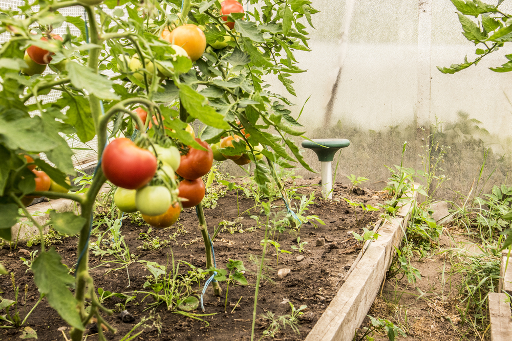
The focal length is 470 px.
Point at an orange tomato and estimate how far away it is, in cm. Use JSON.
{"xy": [164, 217], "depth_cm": 79.0}
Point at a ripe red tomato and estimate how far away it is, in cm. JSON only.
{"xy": [128, 164], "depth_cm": 59.7}
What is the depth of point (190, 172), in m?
0.84
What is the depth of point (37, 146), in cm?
60.2
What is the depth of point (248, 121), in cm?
88.1
